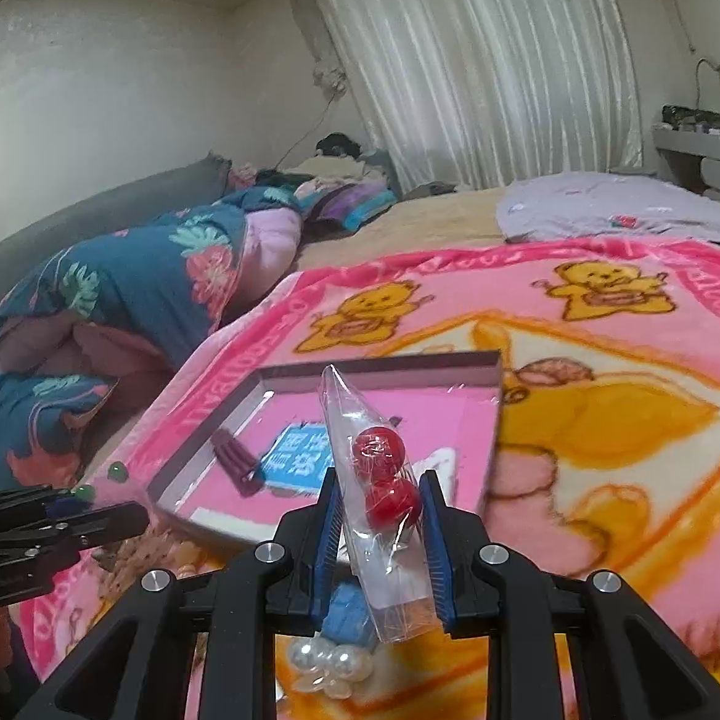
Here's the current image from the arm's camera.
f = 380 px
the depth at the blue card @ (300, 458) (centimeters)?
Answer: 34.2 centimetres
